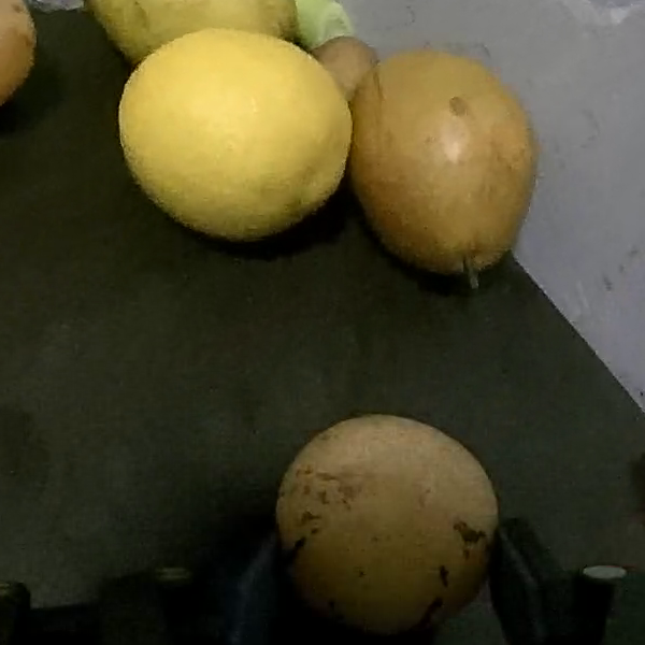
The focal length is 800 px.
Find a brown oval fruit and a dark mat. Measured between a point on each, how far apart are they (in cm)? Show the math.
Brown oval fruit: pixel (443, 159), depth: about 19.9 cm
Dark mat: pixel (5, 377), depth: about 17.9 cm
Offset in the image plane: about 12.1 cm
Depth offset = 19.9 - 17.9 = 2.0 cm
Total distance = sqrt(offset in the image plane^2 + depth offset^2) = sqrt(12.1^2 + 2.0^2) = 12.3 cm
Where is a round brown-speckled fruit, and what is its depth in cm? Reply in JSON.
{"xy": [387, 522], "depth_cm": 14.1}
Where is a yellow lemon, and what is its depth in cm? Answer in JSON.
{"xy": [233, 132], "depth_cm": 18.4}
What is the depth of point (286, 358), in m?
0.207
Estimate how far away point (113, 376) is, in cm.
18.8
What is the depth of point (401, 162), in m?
0.202
